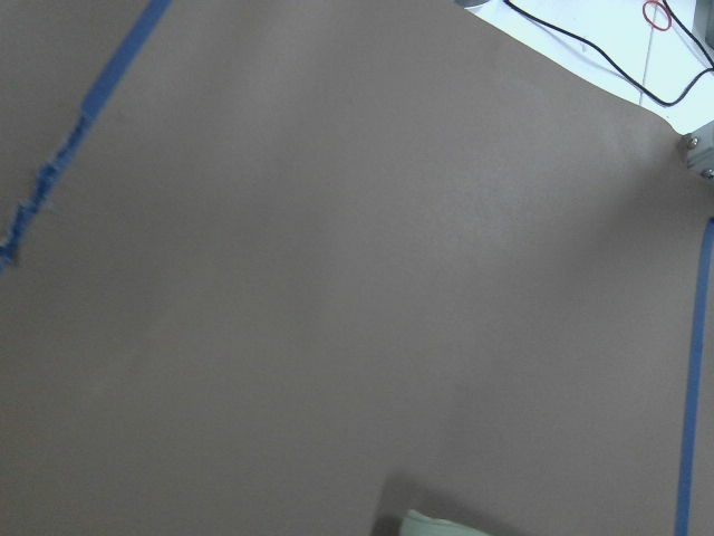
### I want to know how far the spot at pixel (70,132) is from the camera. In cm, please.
26.2

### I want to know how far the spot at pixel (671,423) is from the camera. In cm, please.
32.6

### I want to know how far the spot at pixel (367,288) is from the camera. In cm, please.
28.8

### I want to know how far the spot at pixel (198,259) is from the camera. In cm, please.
26.4

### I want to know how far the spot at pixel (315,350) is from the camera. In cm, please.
26.9

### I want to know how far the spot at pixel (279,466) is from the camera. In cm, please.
24.8

